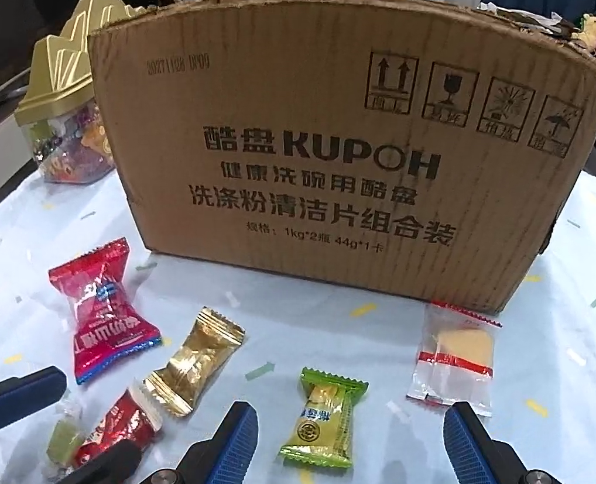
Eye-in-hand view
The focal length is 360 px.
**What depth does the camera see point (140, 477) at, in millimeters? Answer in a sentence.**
The distance between the lens and point (140, 477) is 130 millimeters.

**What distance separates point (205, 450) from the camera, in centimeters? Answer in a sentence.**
The distance between the lens and point (205, 450) is 8.4 centimeters.

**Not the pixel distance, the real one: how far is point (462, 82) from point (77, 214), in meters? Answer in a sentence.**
A straight line from point (462, 82) to point (77, 214) would be 0.309 meters long.

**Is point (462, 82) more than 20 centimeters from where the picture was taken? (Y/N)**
N

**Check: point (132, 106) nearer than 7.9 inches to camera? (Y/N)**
Y

